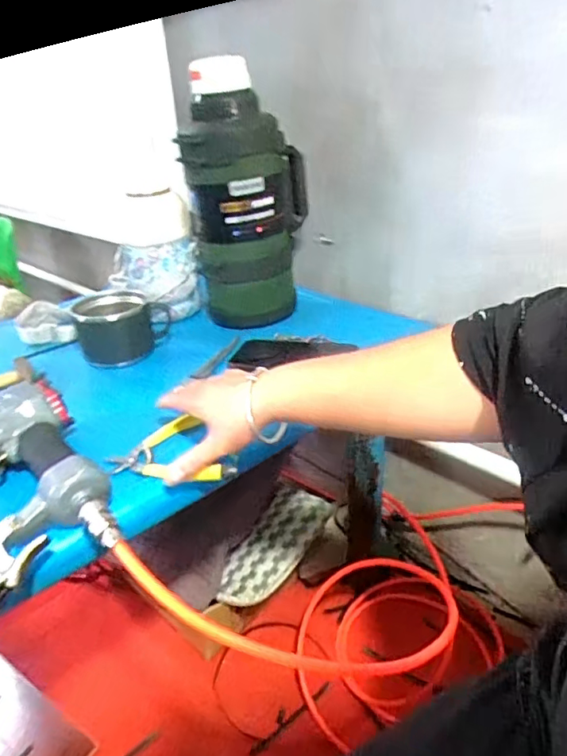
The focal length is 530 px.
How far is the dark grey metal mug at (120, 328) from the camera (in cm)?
79.5
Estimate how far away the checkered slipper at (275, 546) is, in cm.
90.6
